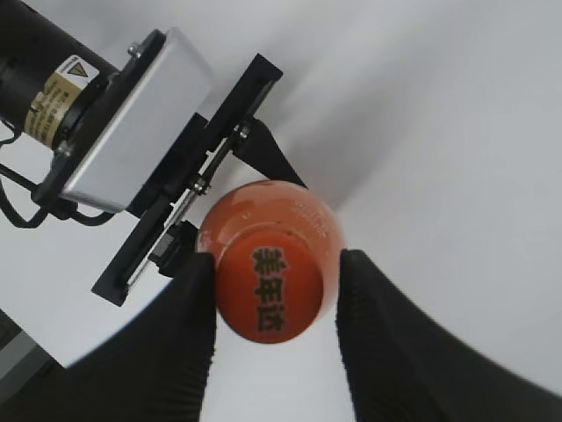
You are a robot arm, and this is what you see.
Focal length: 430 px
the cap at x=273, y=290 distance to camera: 11 centimeters
